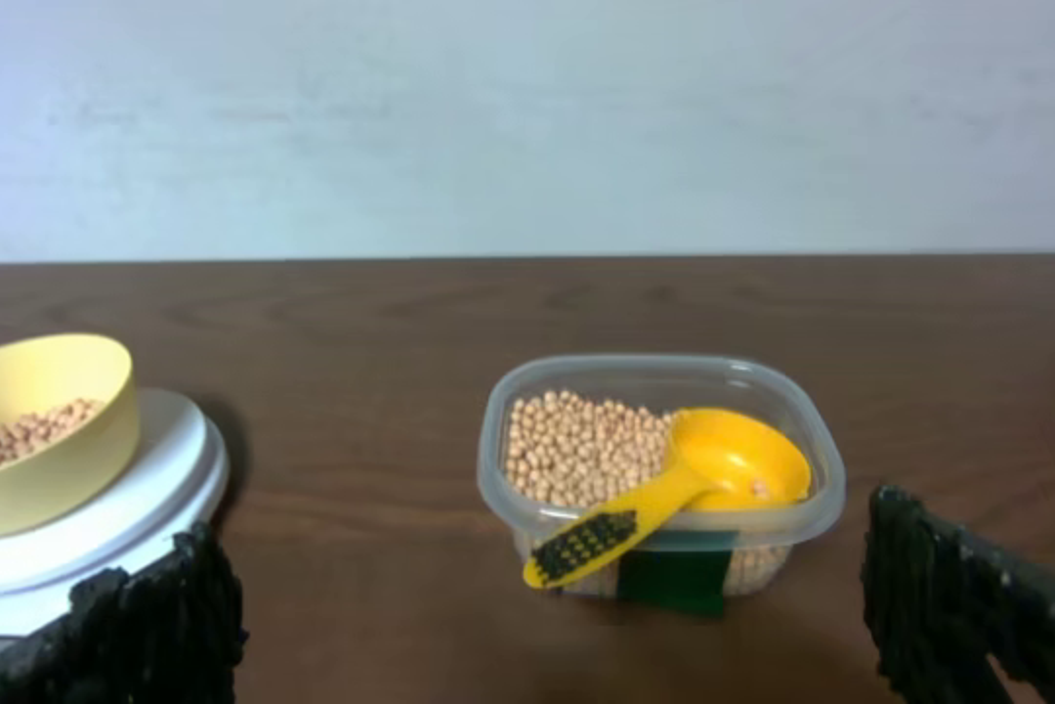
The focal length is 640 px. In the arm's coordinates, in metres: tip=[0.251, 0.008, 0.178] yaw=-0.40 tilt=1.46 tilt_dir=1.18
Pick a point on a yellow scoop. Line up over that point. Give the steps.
Yellow scoop: at (737, 468)
Going straight down, the gripper lands: below the image
Offset right in the image ≈ 0.099 m
Offset up in the image ≈ 0.174 m
Image right, in the arm's axes = (cos(yaw), sin(yaw)) = (cos(-0.40), sin(-0.40)) = (0.921, -0.389)
Image up, in the arm's axes = (-sin(yaw), cos(yaw)) = (0.389, 0.921)
Move = offset right * image right + offset up * image up = 0.099 * (0.921, -0.389) + 0.174 * (0.389, 0.921) = (0.159, 0.122) m
New position = tip + move = (0.251, 0.008) + (0.159, 0.122) = (0.410, 0.130) m
Distance to move = sqrt(0.159^2 + 0.122^2) = 0.200 m
Lined up before the move (within 0.02 m)? 0.200 >= 0.02, so no
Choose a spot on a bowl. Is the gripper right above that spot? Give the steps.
Bowl: at (24, 378)
Going straight down, the gripper lands: below the image
Offset right in the image ≈ -0.283 m
Offset up in the image ≈ 0.221 m
Image right, in the arm's axes = (cos(yaw), sin(yaw)) = (cos(-0.40), sin(-0.40)) = (0.921, -0.389)
Image up, in the arm's axes = (-sin(yaw), cos(yaw)) = (0.389, 0.921)
Move = offset right * image right + offset up * image up = -0.283 * (0.921, -0.389) + 0.221 * (0.389, 0.921) = (-0.175, 0.314) m
New position = tip + move = (0.251, 0.008) + (-0.175, 0.314) = (0.076, 0.322) m
Distance to move = sqrt((-0.175)^2 + 0.314^2) = 0.359 m
Lined up (within 0.02 m)? 0.359 >= 0.02, so no
